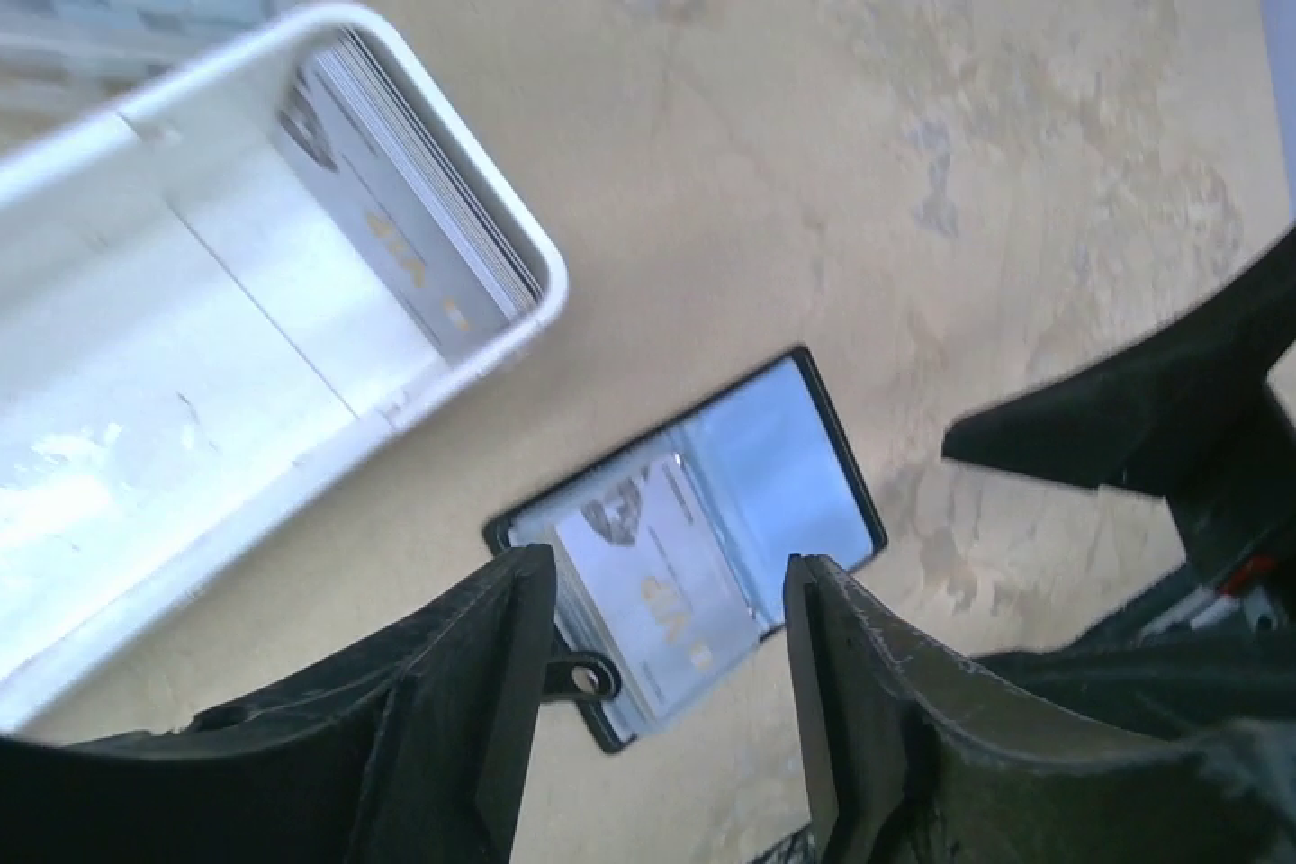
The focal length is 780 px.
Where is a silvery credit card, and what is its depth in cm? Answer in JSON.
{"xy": [648, 576], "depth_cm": 28.7}
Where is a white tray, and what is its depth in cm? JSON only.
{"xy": [180, 368], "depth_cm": 22.7}
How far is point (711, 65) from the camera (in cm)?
32.2
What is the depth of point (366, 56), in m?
0.206
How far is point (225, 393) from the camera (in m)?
0.233
